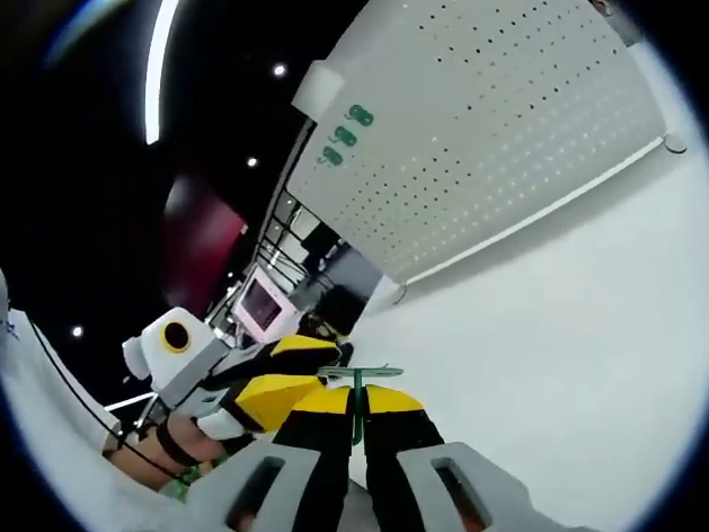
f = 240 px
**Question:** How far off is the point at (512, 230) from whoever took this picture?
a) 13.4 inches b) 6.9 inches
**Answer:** a

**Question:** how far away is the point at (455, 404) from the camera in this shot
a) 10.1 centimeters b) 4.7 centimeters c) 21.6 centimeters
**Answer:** c

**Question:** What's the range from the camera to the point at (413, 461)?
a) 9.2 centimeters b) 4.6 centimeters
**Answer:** b

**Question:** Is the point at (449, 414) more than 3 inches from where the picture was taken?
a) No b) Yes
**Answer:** b

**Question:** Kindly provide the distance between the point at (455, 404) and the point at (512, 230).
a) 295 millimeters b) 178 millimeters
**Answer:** a

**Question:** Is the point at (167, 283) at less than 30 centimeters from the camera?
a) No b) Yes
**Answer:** a

